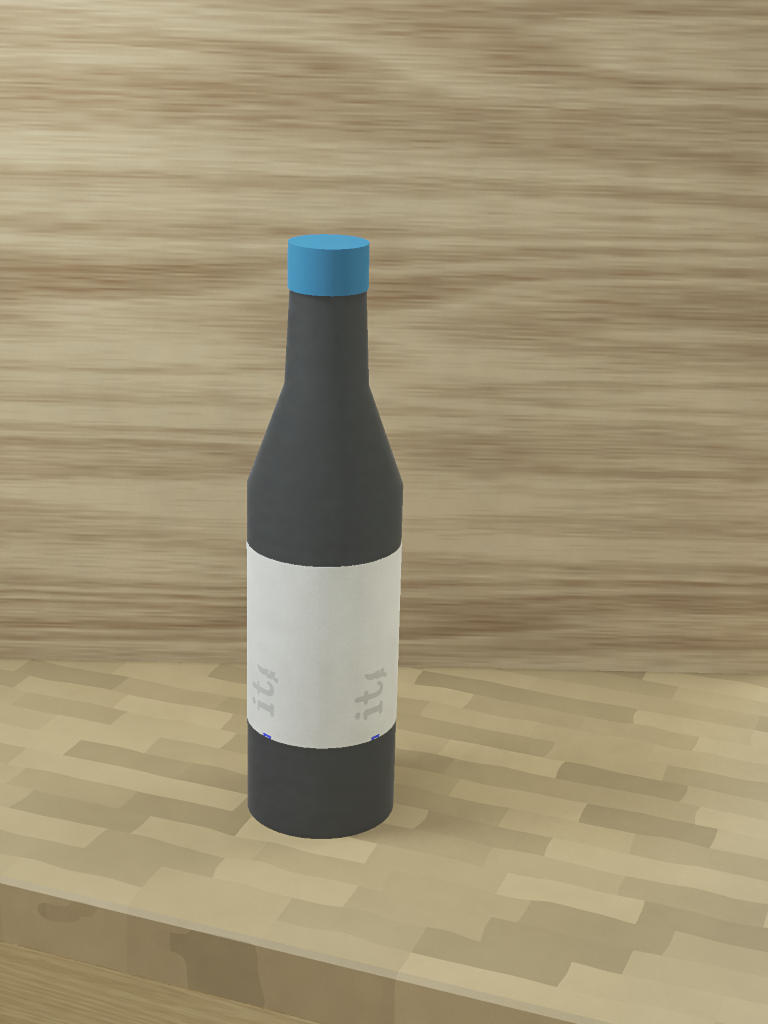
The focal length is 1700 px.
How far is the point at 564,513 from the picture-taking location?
79.9 centimetres

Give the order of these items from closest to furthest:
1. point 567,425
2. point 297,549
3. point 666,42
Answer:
1. point 297,549
2. point 666,42
3. point 567,425

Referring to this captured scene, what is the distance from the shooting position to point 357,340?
625mm

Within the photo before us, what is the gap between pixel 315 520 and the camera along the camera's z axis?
62.7 cm

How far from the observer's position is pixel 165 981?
2.052ft

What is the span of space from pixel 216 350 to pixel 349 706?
0.653 feet

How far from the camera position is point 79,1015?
5.907ft

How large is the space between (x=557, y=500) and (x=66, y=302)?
243 millimetres

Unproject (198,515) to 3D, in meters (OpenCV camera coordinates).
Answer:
(-0.087, 0.002, 0.799)

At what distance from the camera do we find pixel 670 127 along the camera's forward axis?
0.740m

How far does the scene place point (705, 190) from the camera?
75.0 centimetres

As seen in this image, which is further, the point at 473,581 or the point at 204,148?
the point at 473,581

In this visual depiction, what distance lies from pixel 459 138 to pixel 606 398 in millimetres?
136

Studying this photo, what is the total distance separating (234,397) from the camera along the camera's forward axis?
0.780m

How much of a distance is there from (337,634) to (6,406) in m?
0.228

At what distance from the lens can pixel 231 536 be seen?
2.632ft

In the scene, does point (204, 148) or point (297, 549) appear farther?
point (204, 148)

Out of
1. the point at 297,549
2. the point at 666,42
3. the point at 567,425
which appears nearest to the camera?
the point at 297,549

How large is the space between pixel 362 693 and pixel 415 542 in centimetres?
16.0

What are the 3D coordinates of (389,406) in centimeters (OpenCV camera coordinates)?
(0.3, -4.8, 78.2)

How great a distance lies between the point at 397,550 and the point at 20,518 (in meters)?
0.229

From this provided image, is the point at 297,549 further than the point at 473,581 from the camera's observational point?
No

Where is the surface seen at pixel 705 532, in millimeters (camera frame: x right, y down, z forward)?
(151, 10, 803)
